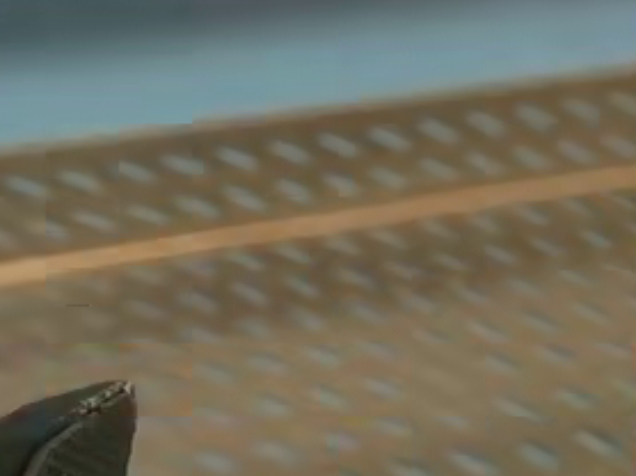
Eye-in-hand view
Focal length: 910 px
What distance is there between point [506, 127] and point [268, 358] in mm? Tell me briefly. Point [506, 127] and point [268, 358] sit about 107 mm from each other.
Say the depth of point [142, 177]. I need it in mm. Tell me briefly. From where the picture was taken, point [142, 177] is about 276 mm away.
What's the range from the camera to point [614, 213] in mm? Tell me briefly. Point [614, 213] appears at a camera distance of 291 mm.
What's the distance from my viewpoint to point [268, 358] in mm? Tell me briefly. In camera coordinates, point [268, 358] has a depth of 254 mm.
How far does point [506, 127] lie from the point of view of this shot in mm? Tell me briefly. From where the picture was taken, point [506, 127] is about 291 mm away.
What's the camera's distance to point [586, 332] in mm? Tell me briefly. Point [586, 332] lies at roughly 255 mm from the camera.
